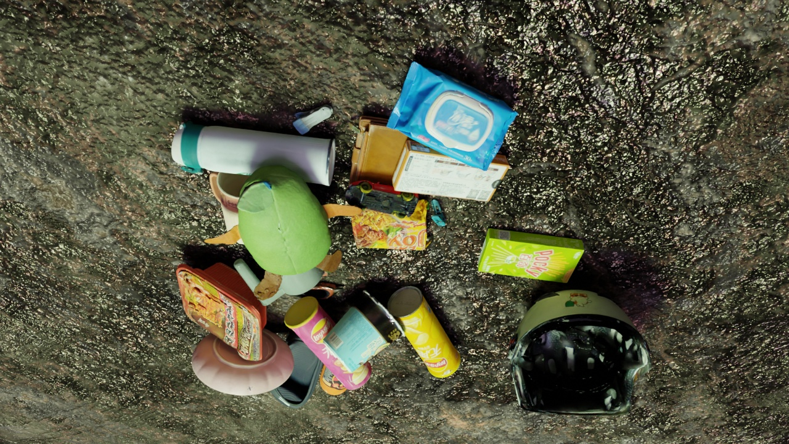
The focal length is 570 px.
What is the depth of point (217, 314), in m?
0.990
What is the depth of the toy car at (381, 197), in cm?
82.8
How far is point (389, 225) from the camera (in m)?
0.881
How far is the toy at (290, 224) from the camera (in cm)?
81.7
